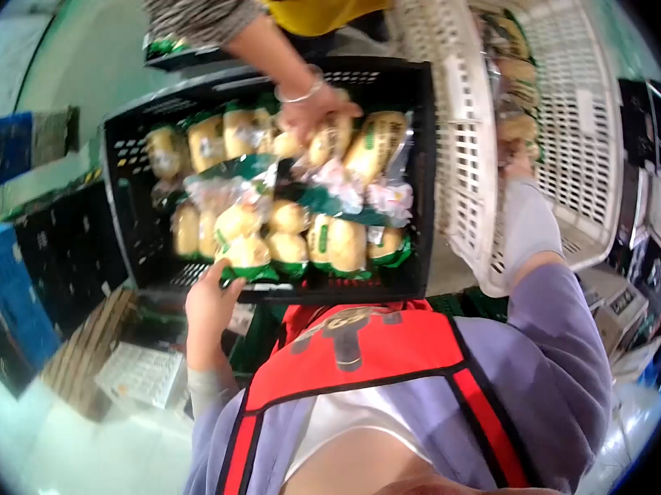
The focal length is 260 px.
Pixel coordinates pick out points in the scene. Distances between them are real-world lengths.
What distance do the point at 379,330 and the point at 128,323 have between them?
1.76 meters

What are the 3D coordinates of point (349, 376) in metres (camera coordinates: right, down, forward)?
(0.018, 0.116, 0.208)

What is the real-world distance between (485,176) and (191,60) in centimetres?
116.7

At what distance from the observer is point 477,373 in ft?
0.57

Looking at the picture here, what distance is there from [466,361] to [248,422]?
20.9cm

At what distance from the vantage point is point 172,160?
1.474 feet

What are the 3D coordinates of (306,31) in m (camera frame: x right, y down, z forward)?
(-0.053, -0.607, 0.522)

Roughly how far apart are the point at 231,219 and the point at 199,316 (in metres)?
0.17

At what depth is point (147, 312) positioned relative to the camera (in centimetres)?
129.1

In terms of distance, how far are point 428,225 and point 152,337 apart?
60.62 inches

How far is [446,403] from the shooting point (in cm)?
16.5

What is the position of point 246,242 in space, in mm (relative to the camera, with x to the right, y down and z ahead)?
(-142, -8, 417)

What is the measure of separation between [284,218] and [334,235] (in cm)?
9.4

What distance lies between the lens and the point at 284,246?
0.45 m

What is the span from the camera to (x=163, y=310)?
1.32 metres

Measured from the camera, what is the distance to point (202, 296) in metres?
0.35

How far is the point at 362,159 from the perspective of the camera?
1.281ft

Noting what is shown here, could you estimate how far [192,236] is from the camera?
20.39 inches
